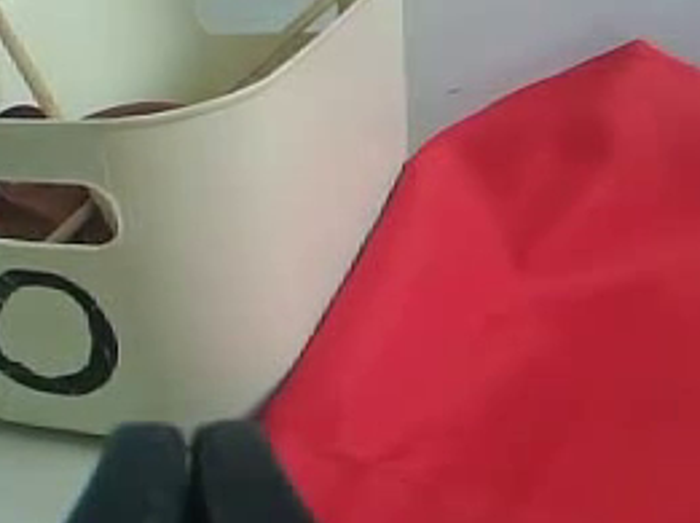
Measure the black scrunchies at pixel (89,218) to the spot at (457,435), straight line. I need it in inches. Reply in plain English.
I don't see any black scrunchies in this image.
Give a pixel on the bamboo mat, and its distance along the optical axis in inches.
I don't see a bamboo mat.
